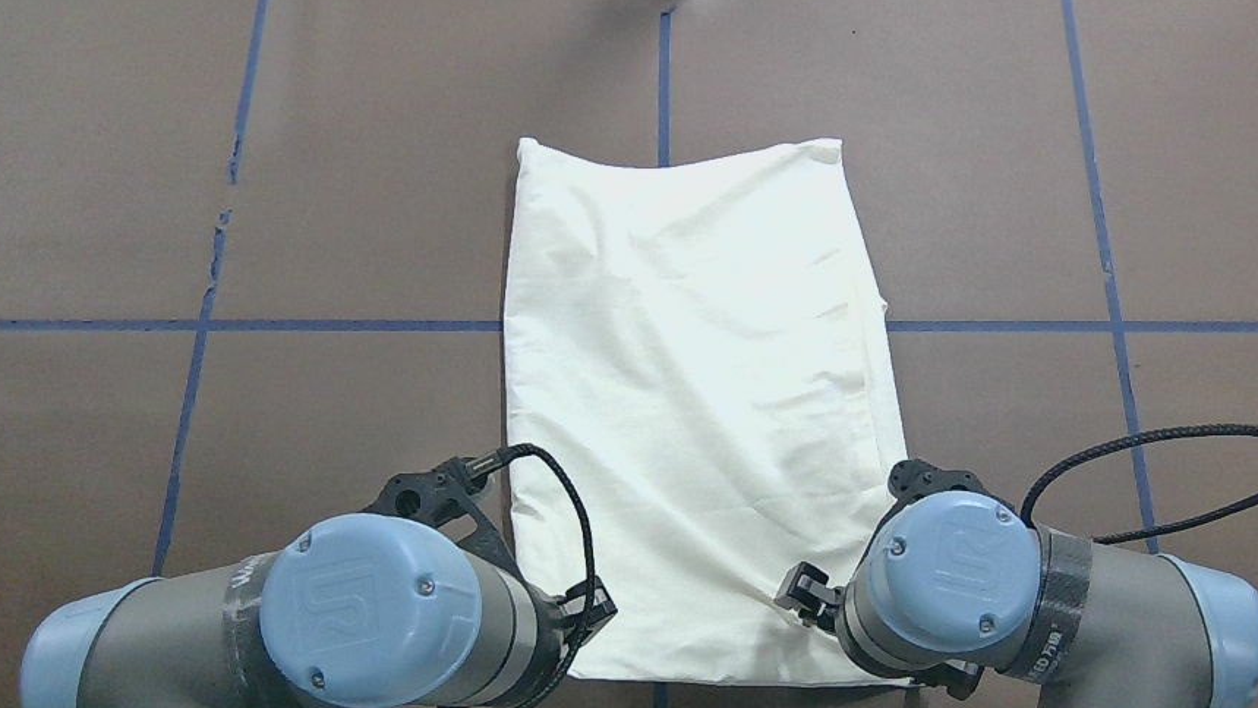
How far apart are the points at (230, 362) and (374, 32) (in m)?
0.37
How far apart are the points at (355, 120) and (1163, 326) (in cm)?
76.7
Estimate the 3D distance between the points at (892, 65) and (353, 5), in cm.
53.9
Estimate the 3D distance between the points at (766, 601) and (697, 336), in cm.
24.3
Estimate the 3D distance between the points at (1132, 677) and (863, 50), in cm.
72.7
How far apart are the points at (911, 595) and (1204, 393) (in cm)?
53.5
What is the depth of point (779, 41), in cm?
101.7
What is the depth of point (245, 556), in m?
0.82
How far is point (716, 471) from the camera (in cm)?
84.7
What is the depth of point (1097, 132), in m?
0.98
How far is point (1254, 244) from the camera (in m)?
0.94
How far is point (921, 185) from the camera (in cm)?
95.2
